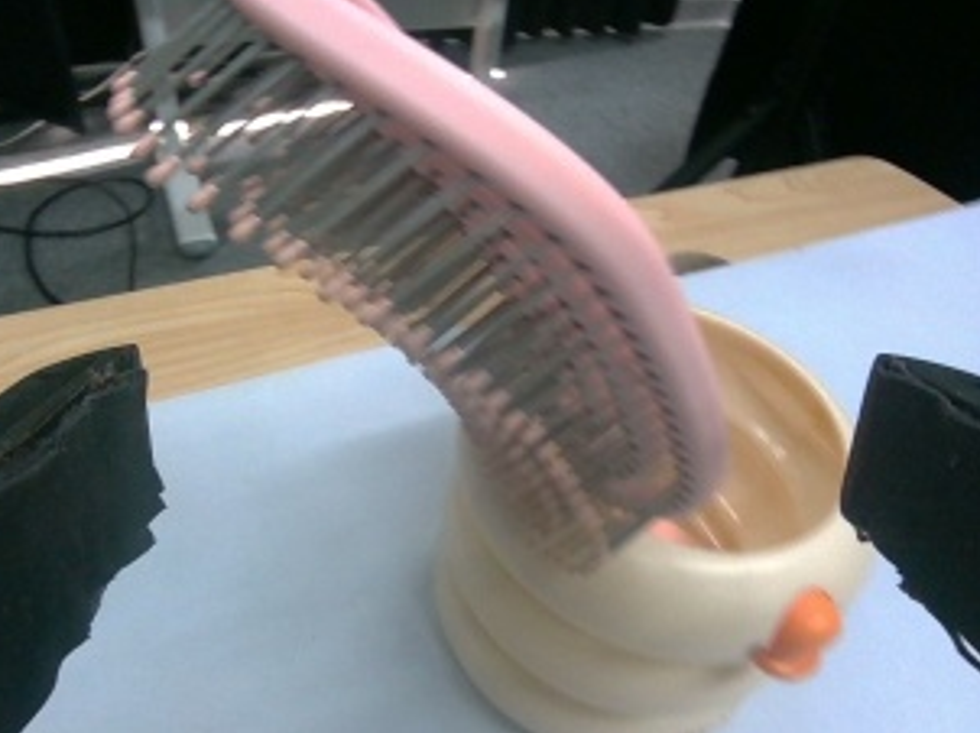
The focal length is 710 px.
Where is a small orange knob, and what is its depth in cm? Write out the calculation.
Pixel: (786, 660)
Edges: (773, 677), (832, 599)
Apparent span = sqrt((832 - 773)**2 + (677 - 599)**2) = 98 px
True span ~ 2.0 cm
Depth = focal length * true span / apparent span = 710 * 2.0 / 98 = 14.5 cm
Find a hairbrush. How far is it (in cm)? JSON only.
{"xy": [439, 215], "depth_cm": 7.7}
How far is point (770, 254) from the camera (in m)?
0.433
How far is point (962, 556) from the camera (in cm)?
7.3
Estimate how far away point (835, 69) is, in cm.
116.8
